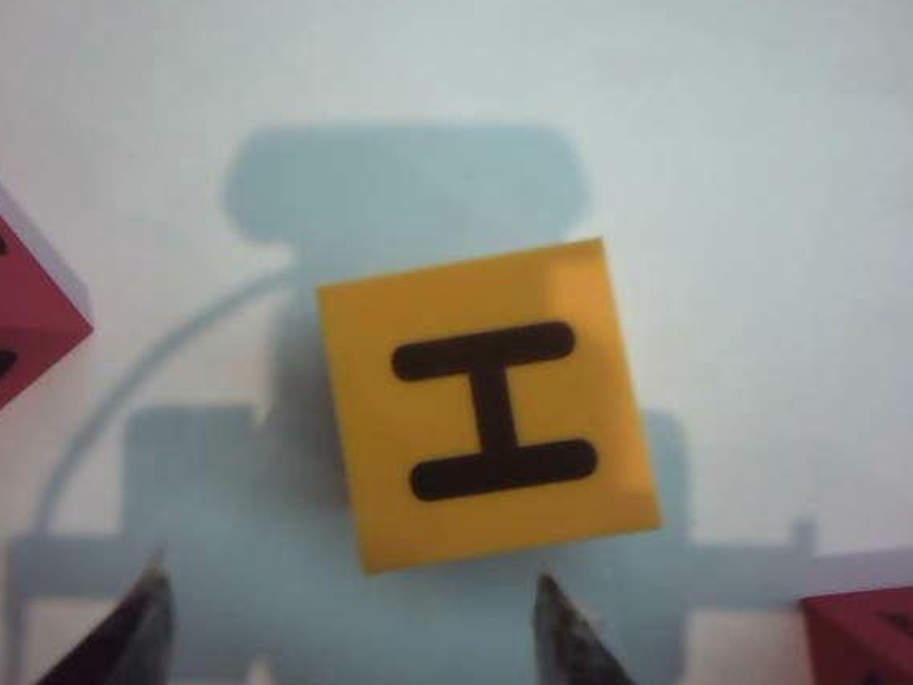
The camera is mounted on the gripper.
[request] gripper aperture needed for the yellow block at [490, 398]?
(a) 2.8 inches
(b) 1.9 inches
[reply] b
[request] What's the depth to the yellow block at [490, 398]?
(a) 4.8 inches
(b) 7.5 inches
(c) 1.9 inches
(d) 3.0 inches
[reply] a
